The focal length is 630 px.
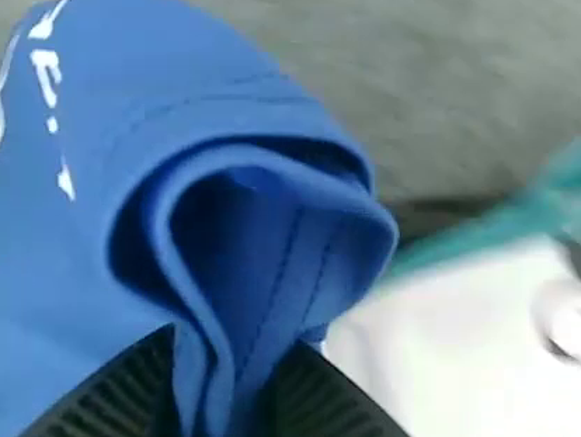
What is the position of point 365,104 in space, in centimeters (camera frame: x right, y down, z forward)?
(2.8, -4.3, 24.1)

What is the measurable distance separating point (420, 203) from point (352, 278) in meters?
0.115

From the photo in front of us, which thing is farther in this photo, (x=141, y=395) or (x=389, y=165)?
(x=389, y=165)

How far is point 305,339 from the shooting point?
0.135 m

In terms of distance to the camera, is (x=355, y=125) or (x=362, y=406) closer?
(x=362, y=406)

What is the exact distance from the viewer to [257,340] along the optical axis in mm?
126

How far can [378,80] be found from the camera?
242 mm

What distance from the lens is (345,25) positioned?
24.1 cm

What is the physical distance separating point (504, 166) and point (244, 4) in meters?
0.115

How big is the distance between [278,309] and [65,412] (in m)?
0.046

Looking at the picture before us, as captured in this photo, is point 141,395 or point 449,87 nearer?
point 141,395

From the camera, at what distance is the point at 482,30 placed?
0.243 metres

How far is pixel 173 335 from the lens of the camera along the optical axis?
119 millimetres

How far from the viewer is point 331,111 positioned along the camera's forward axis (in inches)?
9.48

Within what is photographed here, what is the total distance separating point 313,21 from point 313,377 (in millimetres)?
161

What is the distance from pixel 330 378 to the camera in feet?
0.385

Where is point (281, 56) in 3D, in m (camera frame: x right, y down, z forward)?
(-0.003, -0.061, 0.240)
